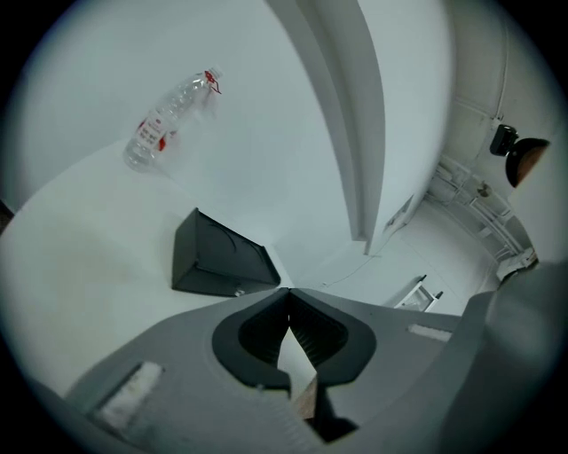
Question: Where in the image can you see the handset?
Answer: I can't see the handset here.

Question: Any box in view? Write 1 for yes and 0 for no.
Answer: 1

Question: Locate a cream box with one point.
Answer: I can't spot any cream box.

